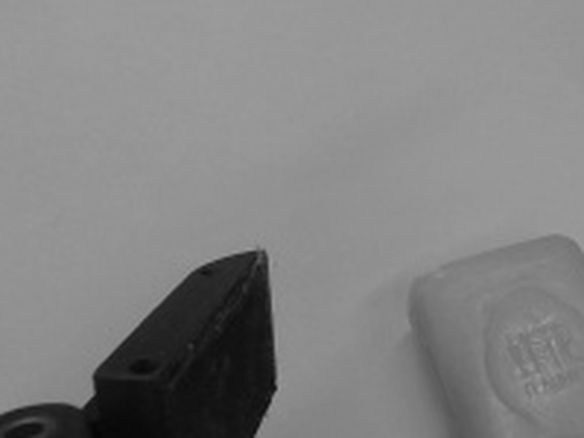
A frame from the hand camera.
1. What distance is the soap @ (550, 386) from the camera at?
Around 5.8 inches
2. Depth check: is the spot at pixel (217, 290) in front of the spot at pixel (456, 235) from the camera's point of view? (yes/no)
Yes
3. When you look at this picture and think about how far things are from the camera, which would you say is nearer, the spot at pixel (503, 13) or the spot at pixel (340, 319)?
The spot at pixel (340, 319)
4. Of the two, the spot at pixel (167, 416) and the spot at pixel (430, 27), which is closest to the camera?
The spot at pixel (167, 416)
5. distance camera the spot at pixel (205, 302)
Around 3.4 inches
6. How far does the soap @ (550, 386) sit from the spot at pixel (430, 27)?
Around 7.1 inches
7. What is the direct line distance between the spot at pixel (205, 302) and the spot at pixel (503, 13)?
Around 9.5 inches
